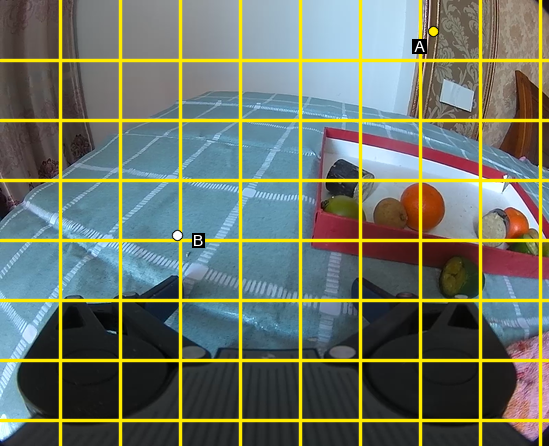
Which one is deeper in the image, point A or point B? point A
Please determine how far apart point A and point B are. about 92.1 cm
